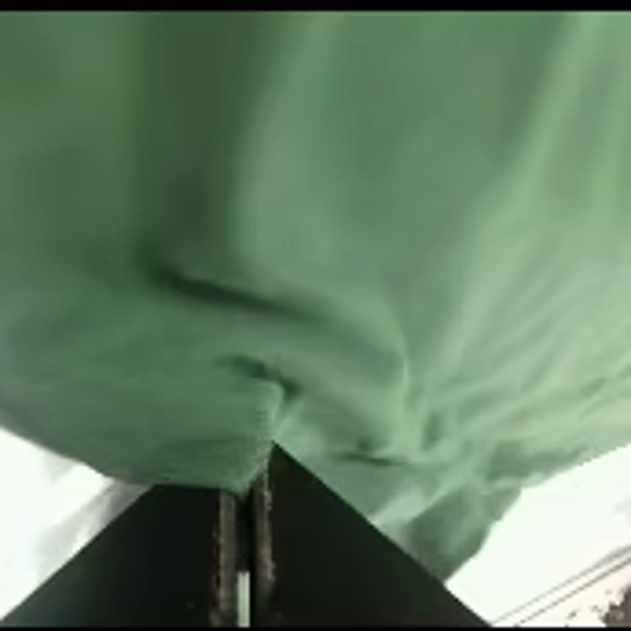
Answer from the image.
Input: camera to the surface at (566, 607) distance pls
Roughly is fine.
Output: The distance between the lens and the surface at (566, 607) is 0.58 m.
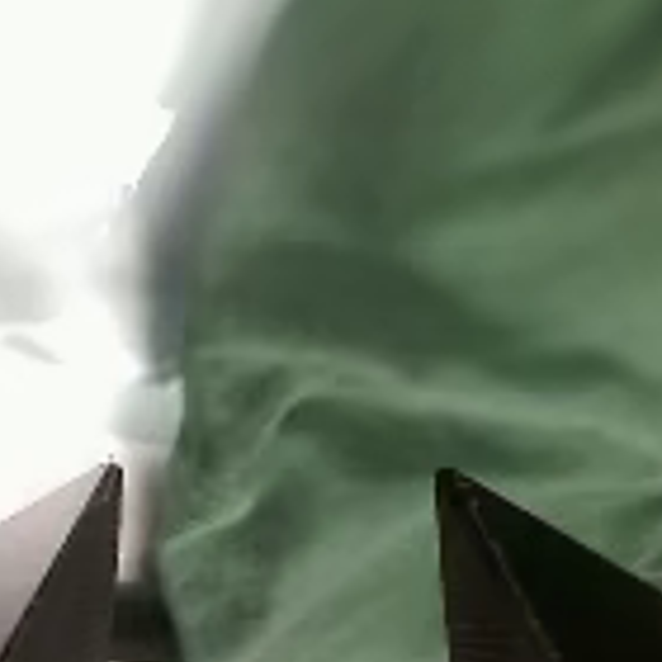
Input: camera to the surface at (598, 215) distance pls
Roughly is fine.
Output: The distance between the lens and the surface at (598, 215) is 0.19 m.
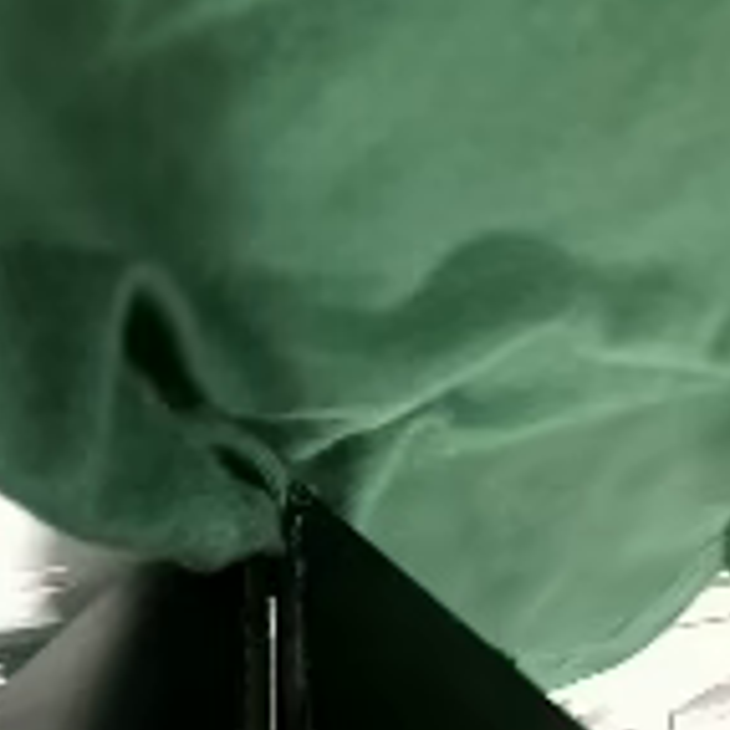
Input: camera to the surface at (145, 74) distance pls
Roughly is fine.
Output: The distance between the lens and the surface at (145, 74) is 0.11 m.
